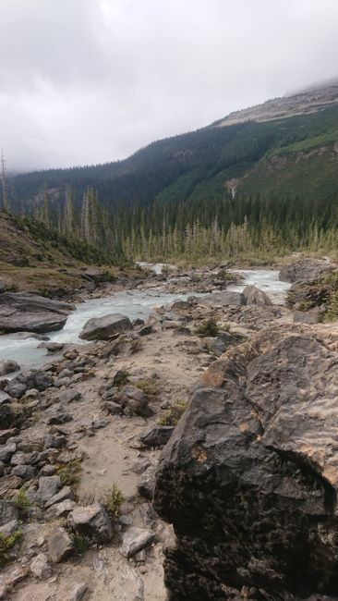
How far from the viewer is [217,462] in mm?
4098

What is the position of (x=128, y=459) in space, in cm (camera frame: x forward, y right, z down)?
(844, -92, 361)

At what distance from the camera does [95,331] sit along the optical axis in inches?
833

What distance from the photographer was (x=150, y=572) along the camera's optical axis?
5.55 m

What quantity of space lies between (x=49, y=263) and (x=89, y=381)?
38.6 metres

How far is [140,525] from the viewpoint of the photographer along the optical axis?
645 cm

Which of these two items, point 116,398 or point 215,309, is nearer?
point 116,398

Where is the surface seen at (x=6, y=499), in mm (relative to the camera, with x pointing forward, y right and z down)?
(7000, -3068, 3767)

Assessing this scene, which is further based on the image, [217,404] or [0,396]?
[0,396]

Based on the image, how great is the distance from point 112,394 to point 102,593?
6.64m

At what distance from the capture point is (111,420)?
33.6ft

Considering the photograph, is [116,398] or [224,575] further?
[116,398]

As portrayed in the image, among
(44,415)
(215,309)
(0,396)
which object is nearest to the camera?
(44,415)

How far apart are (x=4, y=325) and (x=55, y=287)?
14471mm

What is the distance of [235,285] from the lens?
46156 millimetres

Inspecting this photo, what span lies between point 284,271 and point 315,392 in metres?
51.1

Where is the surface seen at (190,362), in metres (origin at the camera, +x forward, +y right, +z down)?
(14.66, 0.86, 2.47)

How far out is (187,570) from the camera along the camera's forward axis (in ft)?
14.5

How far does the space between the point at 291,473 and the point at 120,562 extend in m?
3.65

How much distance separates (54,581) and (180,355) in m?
10.5

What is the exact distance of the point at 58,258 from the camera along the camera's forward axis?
53625 millimetres

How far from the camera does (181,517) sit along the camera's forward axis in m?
4.38

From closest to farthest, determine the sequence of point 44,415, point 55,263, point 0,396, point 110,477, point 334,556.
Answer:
point 334,556 < point 110,477 < point 44,415 < point 0,396 < point 55,263
